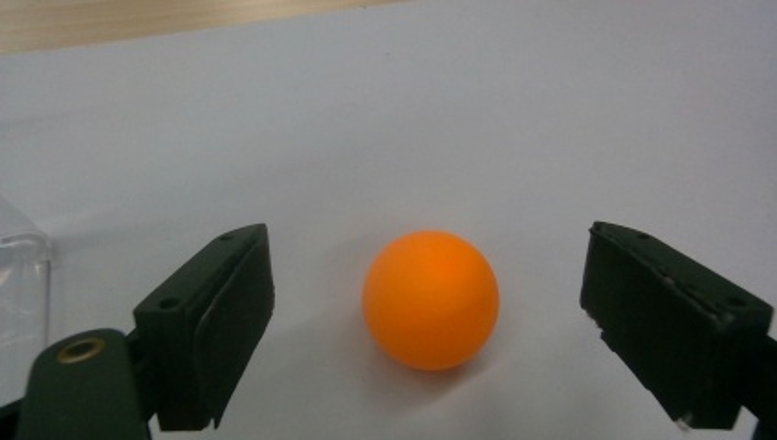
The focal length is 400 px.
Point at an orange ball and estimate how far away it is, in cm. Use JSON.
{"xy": [431, 299], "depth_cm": 10.1}
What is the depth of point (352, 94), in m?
0.193
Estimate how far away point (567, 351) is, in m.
0.133
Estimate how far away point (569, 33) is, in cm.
24.8
